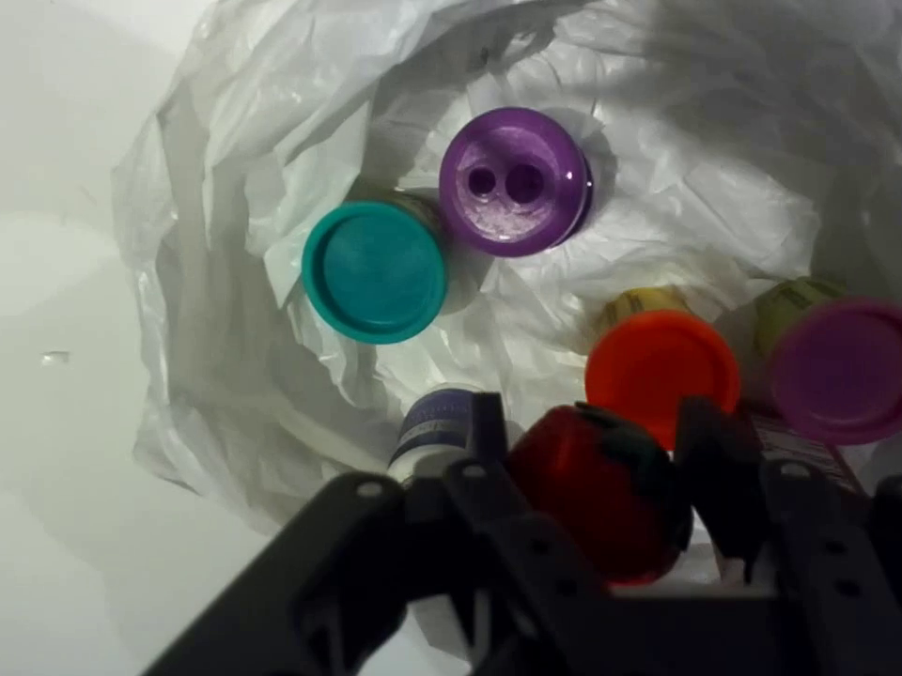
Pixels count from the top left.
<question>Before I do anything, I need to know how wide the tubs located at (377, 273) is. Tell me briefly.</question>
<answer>Around 5.0 cm across.</answer>
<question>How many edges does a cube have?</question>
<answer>Twelve edges</answer>
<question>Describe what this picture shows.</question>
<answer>A dark robotic gripper holds a round red object over an open plastic bag containing small tubs with colourful lids and a few other items.</answer>
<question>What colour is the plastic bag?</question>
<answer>The plastic bag is white.</answer>
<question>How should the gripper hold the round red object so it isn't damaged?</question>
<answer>Gently, with even pressure</answer>
